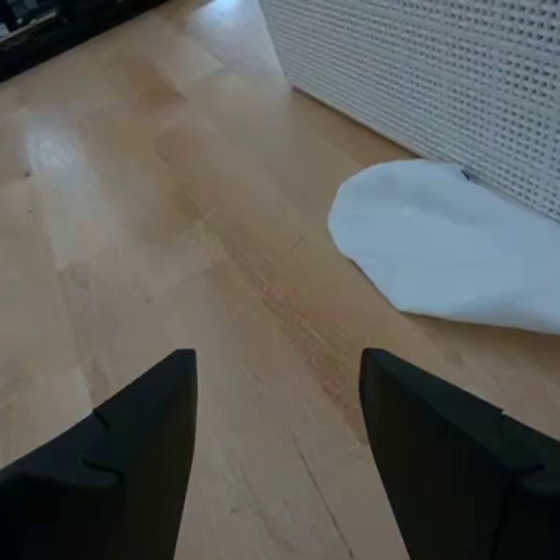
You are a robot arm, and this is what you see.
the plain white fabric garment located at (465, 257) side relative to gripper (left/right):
right
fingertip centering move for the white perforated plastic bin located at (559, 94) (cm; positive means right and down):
(10.1, -5.6)
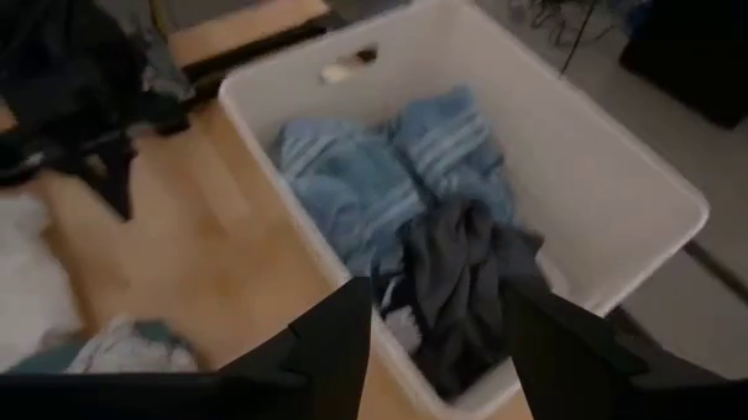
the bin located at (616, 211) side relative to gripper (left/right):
right
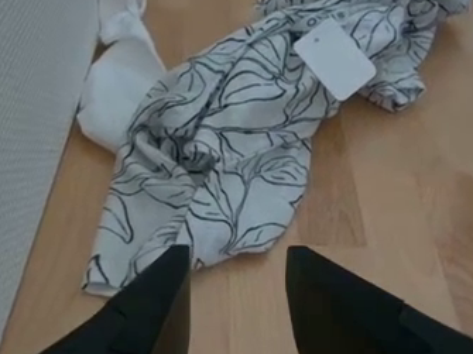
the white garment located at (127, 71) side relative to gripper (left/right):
left
